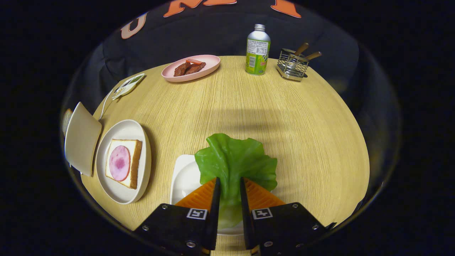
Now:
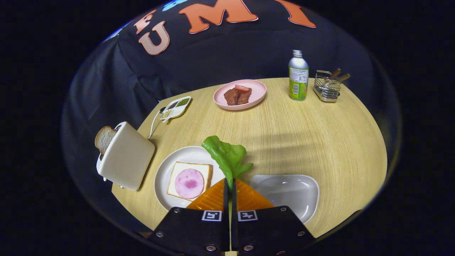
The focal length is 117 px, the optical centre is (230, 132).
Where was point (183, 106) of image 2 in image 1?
[134, 83]
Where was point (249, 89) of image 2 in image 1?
[202, 63]
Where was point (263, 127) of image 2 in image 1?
[205, 98]
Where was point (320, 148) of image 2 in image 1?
[275, 126]
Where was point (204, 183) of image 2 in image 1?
[130, 162]
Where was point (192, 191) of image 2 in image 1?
[121, 171]
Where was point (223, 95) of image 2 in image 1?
[174, 69]
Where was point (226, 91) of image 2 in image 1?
[178, 65]
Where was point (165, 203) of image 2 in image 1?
[107, 188]
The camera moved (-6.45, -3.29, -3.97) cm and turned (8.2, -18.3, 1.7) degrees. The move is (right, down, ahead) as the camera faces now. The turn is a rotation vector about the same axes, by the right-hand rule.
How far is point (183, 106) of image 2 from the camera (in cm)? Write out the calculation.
In image 1: (134, 83)
Lens distortion: too large to triangulate
Depth by eye ≈ 48.0 cm
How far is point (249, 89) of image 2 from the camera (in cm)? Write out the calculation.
In image 1: (202, 63)
Lens distortion: too large to triangulate
Depth by eye ≈ 41.8 cm
